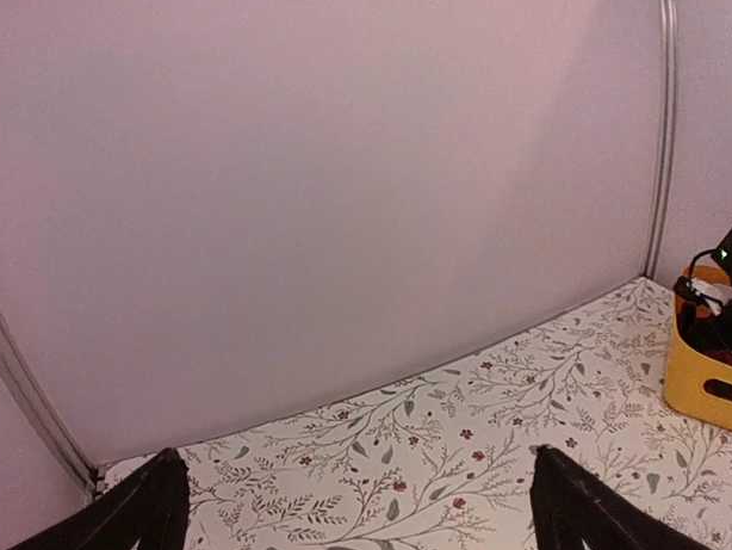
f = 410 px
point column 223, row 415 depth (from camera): 21 in
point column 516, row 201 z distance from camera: 23 in
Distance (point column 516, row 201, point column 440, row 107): 8 in
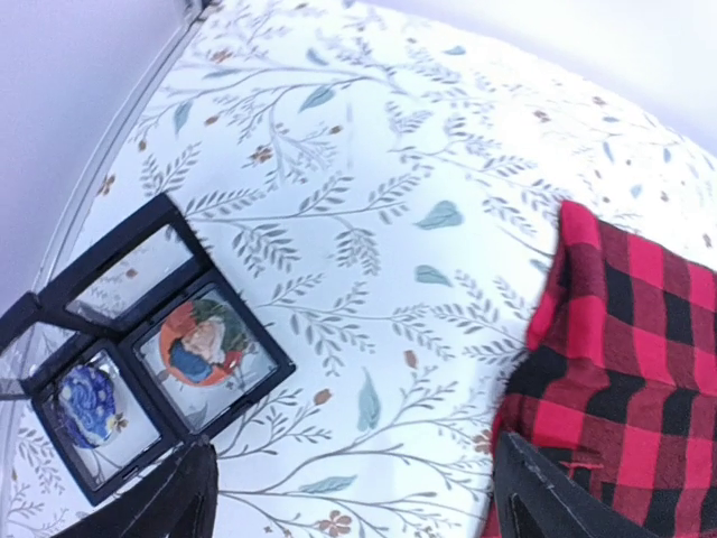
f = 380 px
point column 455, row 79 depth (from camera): 11 in
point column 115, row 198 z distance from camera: 8 in
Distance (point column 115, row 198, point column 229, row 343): 5 in
